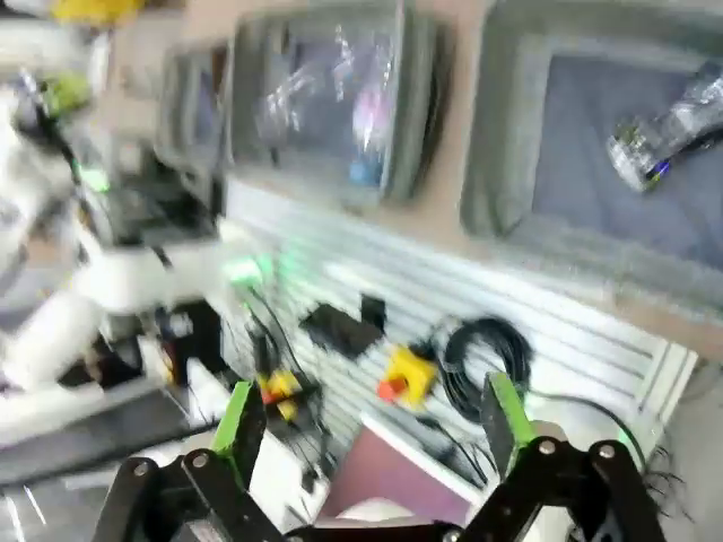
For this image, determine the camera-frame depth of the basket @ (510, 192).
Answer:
Its depth is about 37.8 centimetres.
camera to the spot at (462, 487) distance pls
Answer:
Looks like 59.7 centimetres.
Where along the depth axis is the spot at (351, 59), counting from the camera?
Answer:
It's 48.9 centimetres away.
